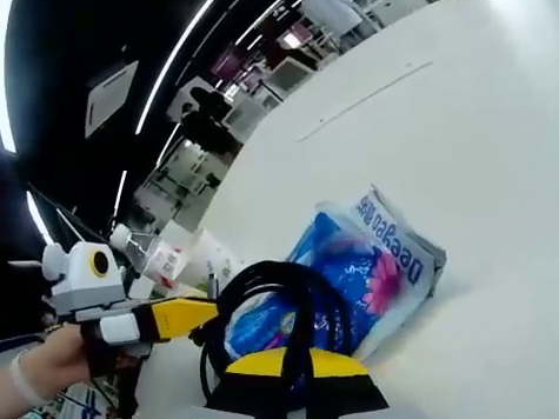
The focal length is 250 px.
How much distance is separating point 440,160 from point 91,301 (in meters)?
0.33

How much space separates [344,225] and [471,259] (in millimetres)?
87

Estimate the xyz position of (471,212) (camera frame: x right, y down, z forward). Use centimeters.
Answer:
(12.1, -0.2, 12.4)

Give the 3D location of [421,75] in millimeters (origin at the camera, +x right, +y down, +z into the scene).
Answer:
(196, -199, 275)

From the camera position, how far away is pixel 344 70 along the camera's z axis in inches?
24.22

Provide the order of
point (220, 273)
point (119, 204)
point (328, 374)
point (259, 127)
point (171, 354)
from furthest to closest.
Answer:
point (119, 204) → point (259, 127) → point (171, 354) → point (220, 273) → point (328, 374)

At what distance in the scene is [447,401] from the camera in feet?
0.23

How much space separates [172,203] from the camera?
18.012ft

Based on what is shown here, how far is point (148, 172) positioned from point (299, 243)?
605.2cm

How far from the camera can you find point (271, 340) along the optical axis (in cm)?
14.6

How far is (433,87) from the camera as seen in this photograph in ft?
0.78

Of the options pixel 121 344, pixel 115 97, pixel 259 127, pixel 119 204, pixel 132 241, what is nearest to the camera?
pixel 121 344

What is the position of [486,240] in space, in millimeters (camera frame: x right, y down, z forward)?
(119, 14, 106)

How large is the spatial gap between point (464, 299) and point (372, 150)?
0.20m

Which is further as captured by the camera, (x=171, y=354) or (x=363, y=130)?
(x=171, y=354)

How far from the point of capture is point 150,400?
1.058 feet

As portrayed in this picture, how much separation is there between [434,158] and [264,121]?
94.9 centimetres

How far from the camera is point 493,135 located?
0.443 feet

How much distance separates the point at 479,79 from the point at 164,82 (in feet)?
18.38

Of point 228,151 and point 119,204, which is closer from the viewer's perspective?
point 228,151

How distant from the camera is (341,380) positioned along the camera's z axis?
0.07 meters

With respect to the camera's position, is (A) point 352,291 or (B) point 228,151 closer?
(A) point 352,291

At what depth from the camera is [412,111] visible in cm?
24.2
